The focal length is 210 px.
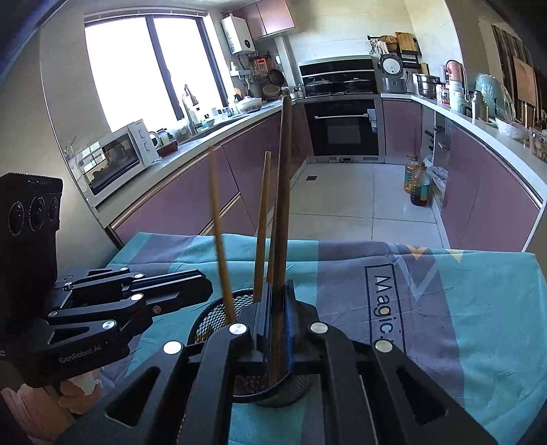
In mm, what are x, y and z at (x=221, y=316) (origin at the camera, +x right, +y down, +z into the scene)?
(-43, 63, 154)

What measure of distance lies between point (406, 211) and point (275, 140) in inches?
48.50

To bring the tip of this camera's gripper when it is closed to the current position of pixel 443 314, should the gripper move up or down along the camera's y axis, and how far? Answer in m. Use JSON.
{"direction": "down", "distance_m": 0.051}

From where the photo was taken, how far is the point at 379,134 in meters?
1.866

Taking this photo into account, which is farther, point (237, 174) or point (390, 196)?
point (390, 196)

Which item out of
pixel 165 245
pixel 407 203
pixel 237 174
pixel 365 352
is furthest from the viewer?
pixel 407 203

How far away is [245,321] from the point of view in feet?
0.272

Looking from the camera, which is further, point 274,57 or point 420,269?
point 274,57

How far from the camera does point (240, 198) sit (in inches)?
48.51

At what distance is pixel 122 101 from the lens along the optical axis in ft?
3.165

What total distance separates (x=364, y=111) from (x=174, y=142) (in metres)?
1.867

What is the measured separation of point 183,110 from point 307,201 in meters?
1.387

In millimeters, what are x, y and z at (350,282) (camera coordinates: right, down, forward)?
(93, 56, 243)

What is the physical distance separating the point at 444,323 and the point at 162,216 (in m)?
0.880

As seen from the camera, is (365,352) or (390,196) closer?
(365,352)

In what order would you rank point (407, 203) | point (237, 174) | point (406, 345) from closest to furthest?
point (406, 345) < point (237, 174) < point (407, 203)

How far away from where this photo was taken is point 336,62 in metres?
1.763

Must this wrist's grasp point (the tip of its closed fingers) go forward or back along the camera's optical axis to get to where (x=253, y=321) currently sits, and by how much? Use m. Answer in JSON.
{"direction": "back", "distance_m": 0.047}

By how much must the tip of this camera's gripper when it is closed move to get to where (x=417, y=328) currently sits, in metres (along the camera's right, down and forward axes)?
(0.152, 0.062, 0.043)

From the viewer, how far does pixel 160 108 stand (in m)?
1.295

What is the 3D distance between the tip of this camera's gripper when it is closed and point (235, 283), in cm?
16.8

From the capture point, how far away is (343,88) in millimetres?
1797

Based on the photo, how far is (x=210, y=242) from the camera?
370mm

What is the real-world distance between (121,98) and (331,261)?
67.36 inches

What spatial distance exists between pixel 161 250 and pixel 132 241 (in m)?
0.168

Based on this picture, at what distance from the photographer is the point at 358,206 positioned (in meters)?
1.606

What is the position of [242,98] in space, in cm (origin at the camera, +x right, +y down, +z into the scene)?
(-35.7, -153.8, 193.9)
